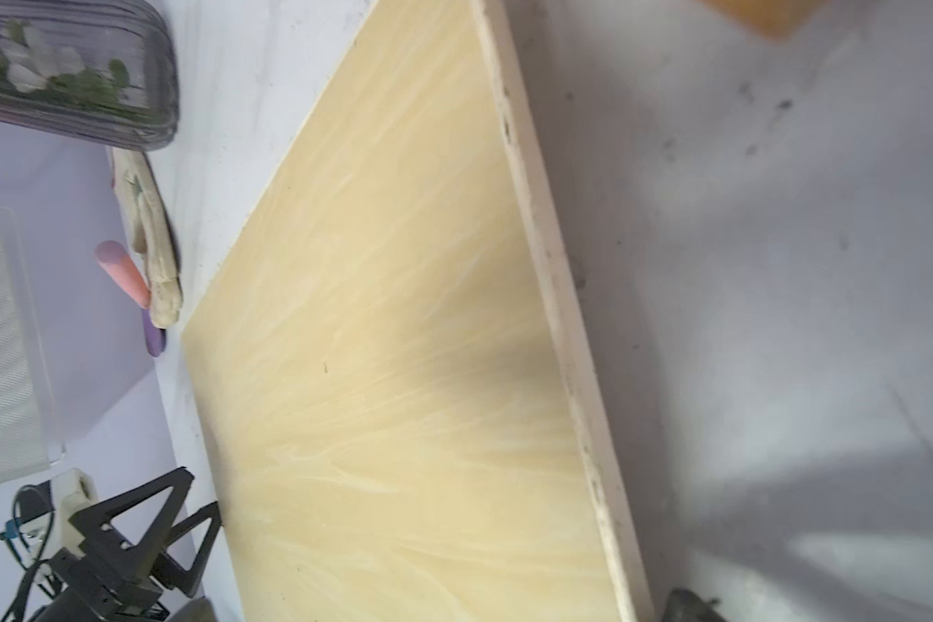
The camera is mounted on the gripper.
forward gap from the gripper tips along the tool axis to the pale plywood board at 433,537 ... 5 cm
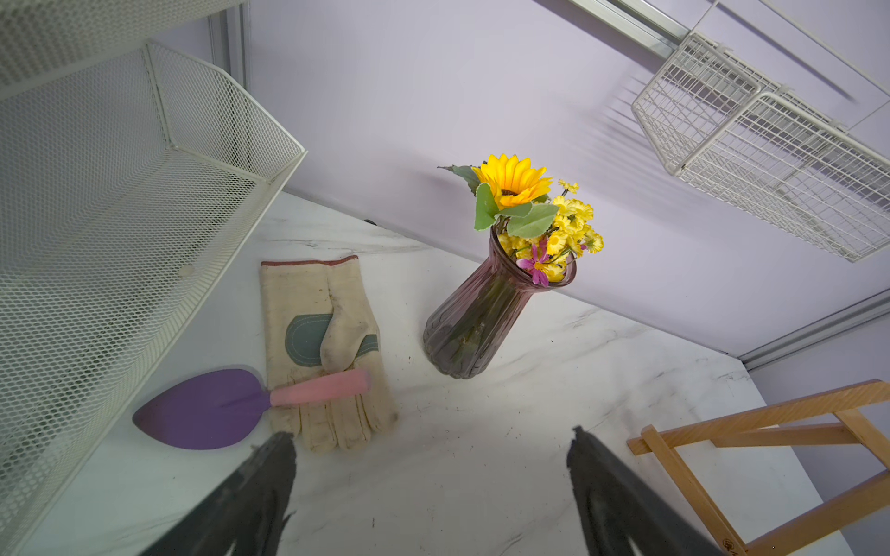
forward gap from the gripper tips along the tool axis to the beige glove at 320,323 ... 27 cm
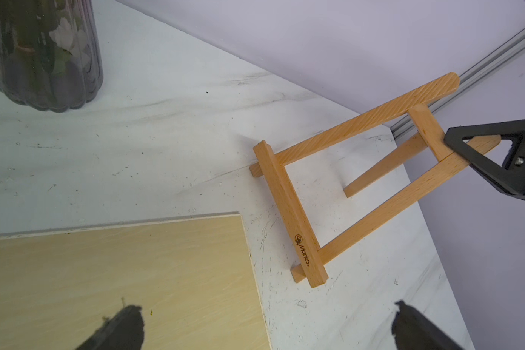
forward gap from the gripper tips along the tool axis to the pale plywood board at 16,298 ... 8 cm
